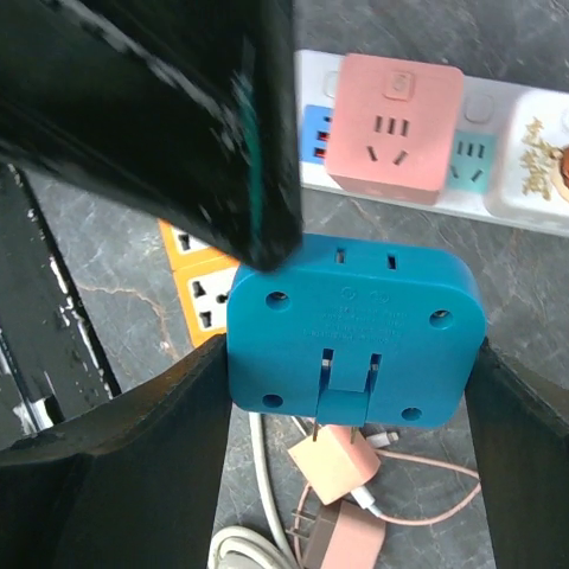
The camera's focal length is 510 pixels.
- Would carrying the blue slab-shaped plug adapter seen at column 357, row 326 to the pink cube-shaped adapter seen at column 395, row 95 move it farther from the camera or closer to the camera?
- Farther
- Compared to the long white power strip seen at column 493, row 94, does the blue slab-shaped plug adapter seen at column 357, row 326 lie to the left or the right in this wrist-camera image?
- Left
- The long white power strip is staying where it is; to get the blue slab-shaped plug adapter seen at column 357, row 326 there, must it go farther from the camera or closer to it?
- Farther
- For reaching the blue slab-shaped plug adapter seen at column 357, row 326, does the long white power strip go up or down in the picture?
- Down
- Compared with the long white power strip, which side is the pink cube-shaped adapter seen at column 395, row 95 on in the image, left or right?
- Left
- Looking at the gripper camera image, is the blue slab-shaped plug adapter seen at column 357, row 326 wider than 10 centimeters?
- No
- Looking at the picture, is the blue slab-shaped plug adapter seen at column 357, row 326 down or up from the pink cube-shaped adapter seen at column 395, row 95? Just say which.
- Down
